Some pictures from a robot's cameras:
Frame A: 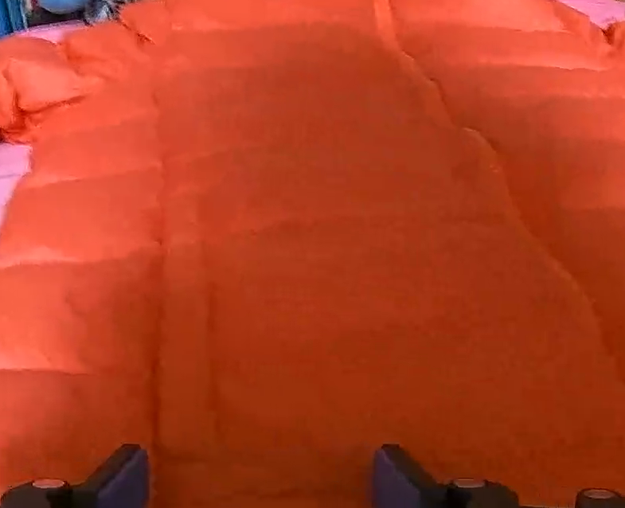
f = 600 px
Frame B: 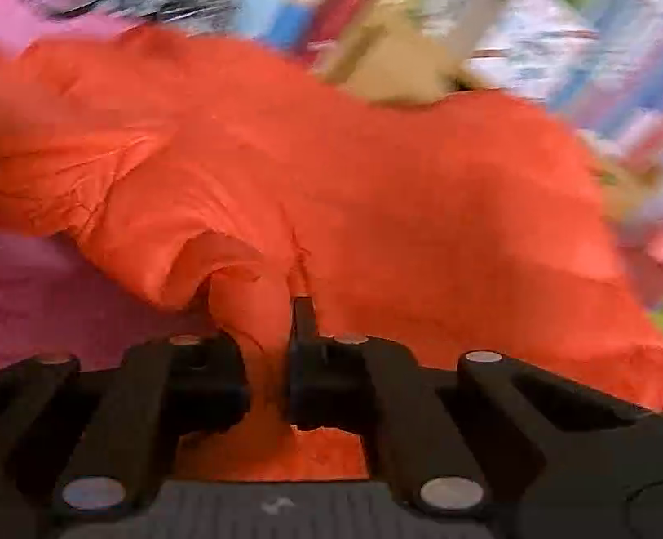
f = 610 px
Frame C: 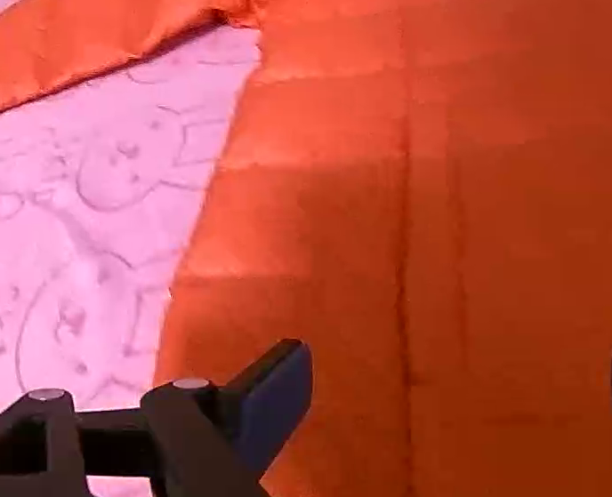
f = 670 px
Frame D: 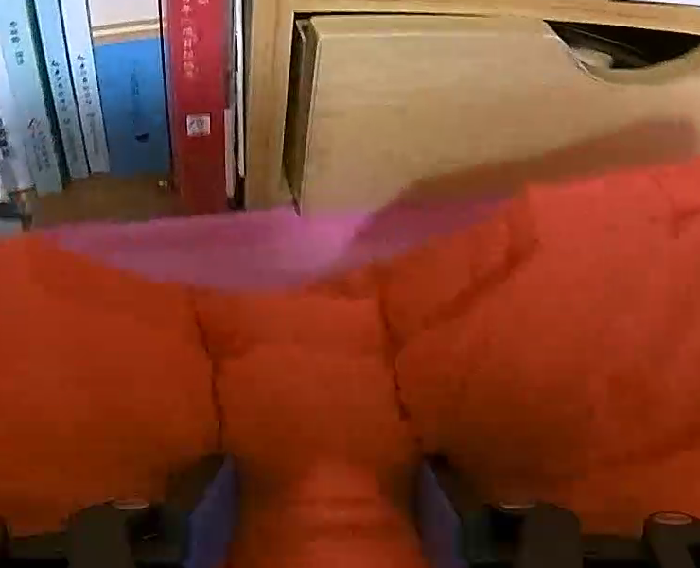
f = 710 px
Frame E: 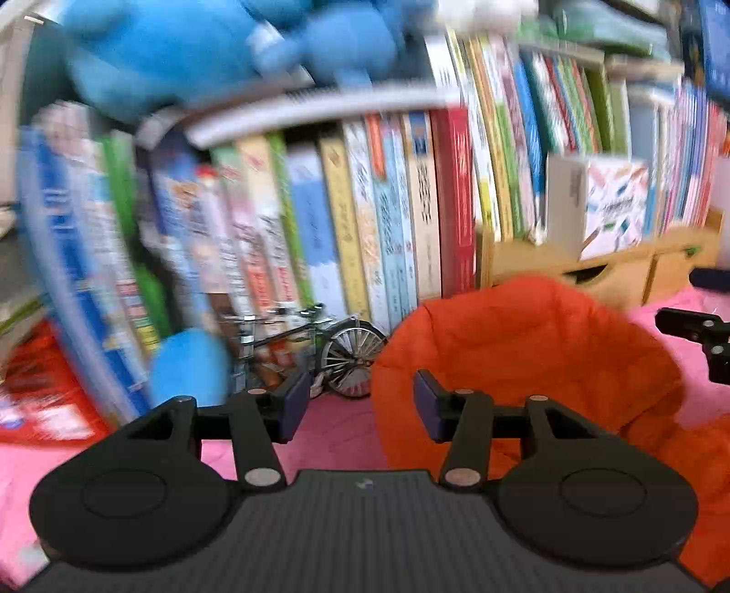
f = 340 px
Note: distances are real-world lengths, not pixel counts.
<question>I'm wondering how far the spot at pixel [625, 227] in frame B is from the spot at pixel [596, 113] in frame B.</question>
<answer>It's about 151 millimeters.</answer>
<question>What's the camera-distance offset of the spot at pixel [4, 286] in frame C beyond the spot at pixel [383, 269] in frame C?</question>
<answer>Roughly 63 millimeters farther from the camera.</answer>
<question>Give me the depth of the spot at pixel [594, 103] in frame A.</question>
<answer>333 millimeters, roughly.</answer>
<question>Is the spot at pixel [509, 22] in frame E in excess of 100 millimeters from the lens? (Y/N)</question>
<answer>Y</answer>
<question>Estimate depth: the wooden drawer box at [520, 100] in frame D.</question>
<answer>210 millimeters from the camera.</answer>
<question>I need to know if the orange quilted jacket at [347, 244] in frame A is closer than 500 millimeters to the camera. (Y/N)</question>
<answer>Y</answer>
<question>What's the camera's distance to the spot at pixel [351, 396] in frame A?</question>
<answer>Its depth is about 182 millimeters.</answer>
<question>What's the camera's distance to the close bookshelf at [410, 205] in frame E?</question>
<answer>That's 283 millimeters.</answer>
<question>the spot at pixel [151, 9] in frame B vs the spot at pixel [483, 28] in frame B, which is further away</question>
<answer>The spot at pixel [483, 28] in frame B is the more distant one.</answer>
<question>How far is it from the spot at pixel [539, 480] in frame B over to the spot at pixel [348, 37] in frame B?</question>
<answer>approx 446 millimeters</answer>
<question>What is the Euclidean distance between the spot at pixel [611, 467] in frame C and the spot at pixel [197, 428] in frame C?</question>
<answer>Roughly 125 millimeters.</answer>
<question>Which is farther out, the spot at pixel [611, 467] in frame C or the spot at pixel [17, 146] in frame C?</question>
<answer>The more distant is the spot at pixel [17, 146] in frame C.</answer>
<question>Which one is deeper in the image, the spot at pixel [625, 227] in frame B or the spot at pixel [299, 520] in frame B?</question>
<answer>The spot at pixel [625, 227] in frame B, I'd say.</answer>
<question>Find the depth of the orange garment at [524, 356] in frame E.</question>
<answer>I'd estimate 236 millimeters.</answer>
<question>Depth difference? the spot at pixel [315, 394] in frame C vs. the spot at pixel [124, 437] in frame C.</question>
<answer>About 101 millimeters further away.</answer>
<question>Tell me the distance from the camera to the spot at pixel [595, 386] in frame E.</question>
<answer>Close to 204 millimeters.</answer>
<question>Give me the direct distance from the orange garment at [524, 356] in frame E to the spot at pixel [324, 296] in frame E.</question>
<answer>182 millimeters or so.</answer>
